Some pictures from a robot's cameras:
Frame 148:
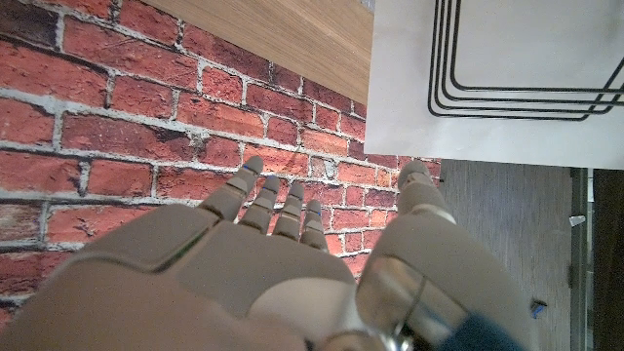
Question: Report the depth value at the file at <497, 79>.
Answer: about 243 millimeters

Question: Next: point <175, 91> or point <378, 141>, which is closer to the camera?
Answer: point <378, 141>

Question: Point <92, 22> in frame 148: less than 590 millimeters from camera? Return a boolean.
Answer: true

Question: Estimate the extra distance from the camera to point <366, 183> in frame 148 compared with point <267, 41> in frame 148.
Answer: about 285 millimeters

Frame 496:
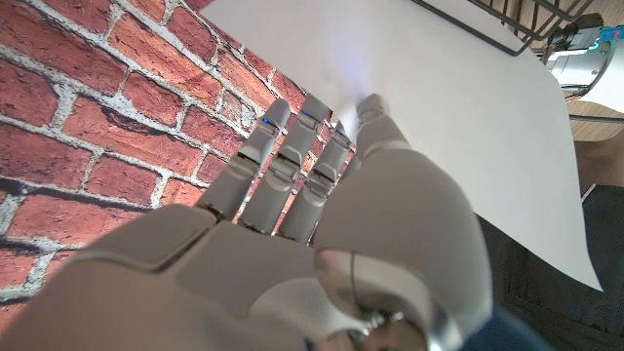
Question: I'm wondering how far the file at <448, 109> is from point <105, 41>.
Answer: about 473 millimeters

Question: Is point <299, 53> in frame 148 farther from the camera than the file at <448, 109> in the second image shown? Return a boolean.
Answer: true

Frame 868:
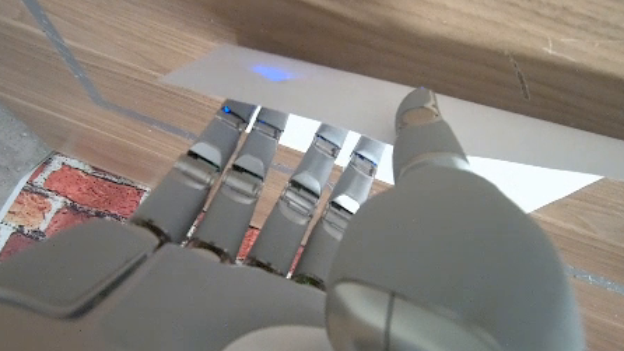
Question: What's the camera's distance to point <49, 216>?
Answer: about 558 millimeters

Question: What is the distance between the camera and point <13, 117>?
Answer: about 510 millimeters

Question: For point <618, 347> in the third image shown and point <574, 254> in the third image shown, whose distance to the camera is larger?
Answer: point <618, 347> in the third image shown

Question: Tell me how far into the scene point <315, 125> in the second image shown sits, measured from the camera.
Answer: about 133 millimeters

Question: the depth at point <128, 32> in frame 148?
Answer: about 390 millimeters

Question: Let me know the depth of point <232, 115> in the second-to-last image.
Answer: about 496 millimeters

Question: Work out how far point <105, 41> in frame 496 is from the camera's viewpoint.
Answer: about 329 millimeters

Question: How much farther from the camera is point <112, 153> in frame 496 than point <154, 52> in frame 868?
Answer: 74 millimeters

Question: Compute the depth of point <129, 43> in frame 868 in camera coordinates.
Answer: about 272 millimeters

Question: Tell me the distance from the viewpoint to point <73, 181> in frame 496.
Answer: about 317 millimeters

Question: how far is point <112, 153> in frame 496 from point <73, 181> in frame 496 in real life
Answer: about 58 millimeters

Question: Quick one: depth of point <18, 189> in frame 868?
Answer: about 556 millimeters

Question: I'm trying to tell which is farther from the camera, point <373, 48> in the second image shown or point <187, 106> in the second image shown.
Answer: point <187, 106> in the second image shown

